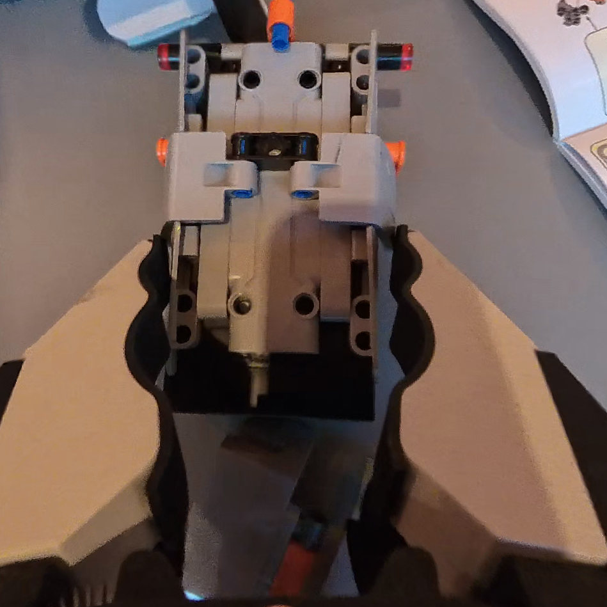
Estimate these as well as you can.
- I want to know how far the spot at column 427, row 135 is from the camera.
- approximately 19.0 centimetres
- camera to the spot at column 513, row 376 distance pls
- approximately 8.8 centimetres
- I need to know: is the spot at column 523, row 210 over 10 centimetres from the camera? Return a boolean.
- true
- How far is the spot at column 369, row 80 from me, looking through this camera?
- approximately 14.5 centimetres
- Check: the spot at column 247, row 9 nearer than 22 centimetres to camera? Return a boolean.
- true
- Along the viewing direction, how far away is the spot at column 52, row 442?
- approximately 7.5 centimetres
